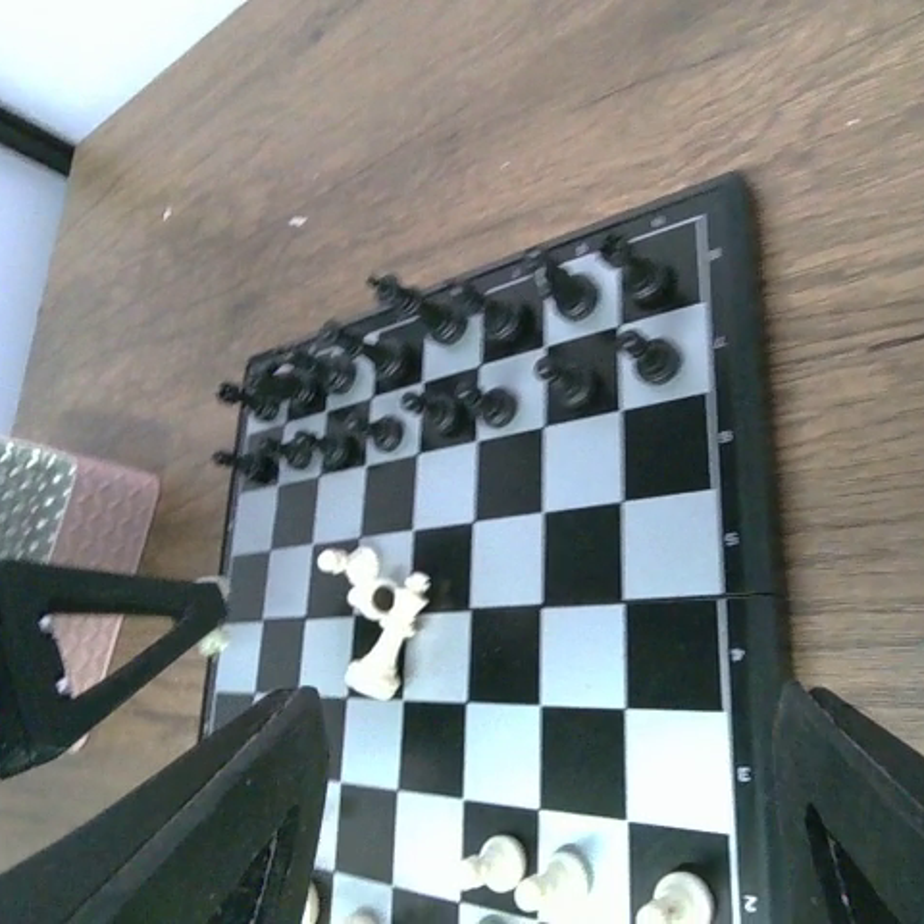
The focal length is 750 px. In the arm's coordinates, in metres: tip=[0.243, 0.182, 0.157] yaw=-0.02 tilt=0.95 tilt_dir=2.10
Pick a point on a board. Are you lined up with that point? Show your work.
Board: at (593, 665)
Where the gripper would land if it went straight down: (860, 727)
Error right in the picture ≈ -0.074 m
Error up in the picture ≈ 0.019 m
Picture right, in the arm's axes = (cos(yaw), sin(yaw)) = (cos(-0.02), sin(-0.02)) = (1.000, -0.020)
Picture up, in the arm's axes = (-sin(yaw), cos(yaw)) = (0.020, 1.000)
Move = error right * picture right + error up * picture up = -0.074 * (1.000, -0.020) + 0.019 * (0.020, 1.000) = (-0.074, 0.020) m
Goal = tip + move = (0.243, 0.182) + (-0.074, 0.020) = (0.169, 0.202) m
Length of the move = sqrt((-0.074)^2 + 0.020^2) = 0.077 m
Lined up (within 0.02 m)? 0.077 >= 0.02, so no
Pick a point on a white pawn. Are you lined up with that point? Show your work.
White pawn: at (499, 865)
Where the gripper would land if it went straight down: (860, 727)
Error right in the picture ≈ -0.108 m
Error up in the picture ≈ -0.042 m
Picture right, in the arm's axes = (cos(yaw), sin(yaw)) = (cos(-0.02), sin(-0.02)) = (1.000, -0.020)
Picture up, in the arm's axes = (-sin(yaw), cos(yaw)) = (0.020, 1.000)
Move = error right * picture right + error up * picture up = -0.108 * (1.000, -0.020) + (-0.042) * (0.020, 1.000) = (-0.109, -0.040) m
Goal = tip + move = (0.243, 0.182) + (-0.109, -0.040) = (0.134, 0.142) m
Length of the move = sqrt((-0.109)^2 + (-0.040)^2) = 0.116 m
Lined up (within 0.02 m)? 0.116 >= 0.02, so no
